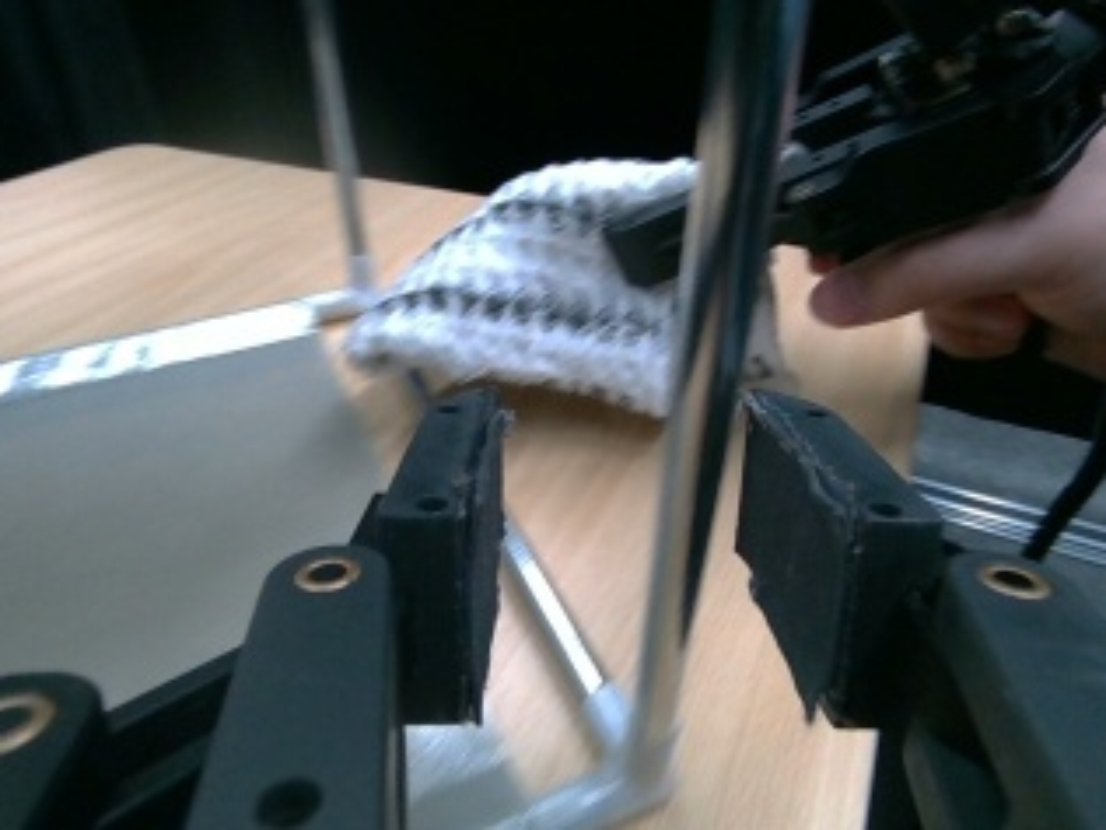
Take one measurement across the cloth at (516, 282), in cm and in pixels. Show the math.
Physical span ≈ 7.2 cm
Opposite edges: (507, 378), (528, 173)
Span in pixels = √((528 − 507)² + (378 − 173)²) = 206 px
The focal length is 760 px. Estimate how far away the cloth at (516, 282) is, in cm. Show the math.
Depth = focal length × physical span / span in pixels = 760 × 7.2 / 206 = 26.6 cm
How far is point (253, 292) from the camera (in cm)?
38.6
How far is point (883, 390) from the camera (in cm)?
31.2
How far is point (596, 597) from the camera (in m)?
0.223
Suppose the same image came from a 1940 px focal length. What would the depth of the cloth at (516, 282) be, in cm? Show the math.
Depth = focal length × physical span / span in pixels = 1940 × 7.2 / 206 = 67.8 cm
